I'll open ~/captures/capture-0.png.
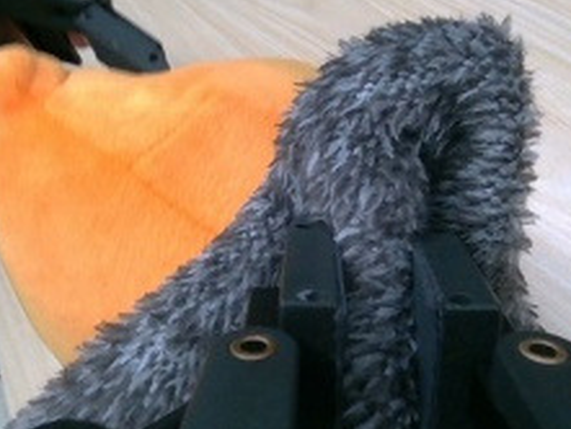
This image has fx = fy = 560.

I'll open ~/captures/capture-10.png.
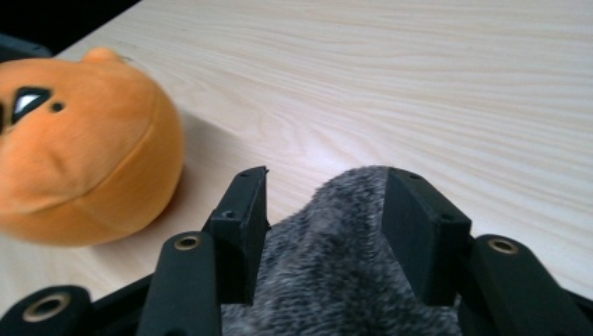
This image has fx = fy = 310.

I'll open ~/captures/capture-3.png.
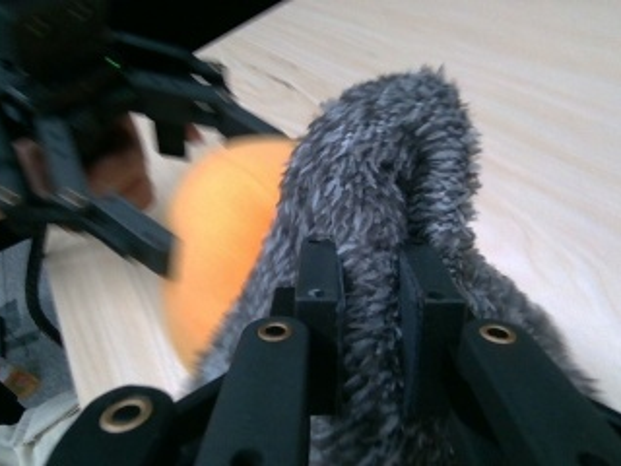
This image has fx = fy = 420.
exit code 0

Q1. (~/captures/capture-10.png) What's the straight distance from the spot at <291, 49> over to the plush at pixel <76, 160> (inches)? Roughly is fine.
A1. 9

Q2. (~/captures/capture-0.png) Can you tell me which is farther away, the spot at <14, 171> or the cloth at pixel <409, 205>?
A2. spot at <14, 171>

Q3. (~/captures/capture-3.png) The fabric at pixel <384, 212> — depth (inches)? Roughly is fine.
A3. 3

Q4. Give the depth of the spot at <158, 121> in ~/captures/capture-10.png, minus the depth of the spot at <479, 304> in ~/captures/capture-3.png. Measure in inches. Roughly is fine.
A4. 4

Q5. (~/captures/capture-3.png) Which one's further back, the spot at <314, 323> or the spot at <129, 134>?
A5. spot at <129, 134>

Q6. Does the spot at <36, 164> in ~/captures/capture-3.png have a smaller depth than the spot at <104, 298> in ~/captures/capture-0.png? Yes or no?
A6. no

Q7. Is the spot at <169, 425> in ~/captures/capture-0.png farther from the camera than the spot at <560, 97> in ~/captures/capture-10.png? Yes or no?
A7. no

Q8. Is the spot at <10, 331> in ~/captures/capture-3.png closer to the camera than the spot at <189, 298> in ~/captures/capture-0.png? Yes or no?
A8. no

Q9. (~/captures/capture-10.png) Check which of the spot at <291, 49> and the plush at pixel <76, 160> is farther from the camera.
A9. spot at <291, 49>

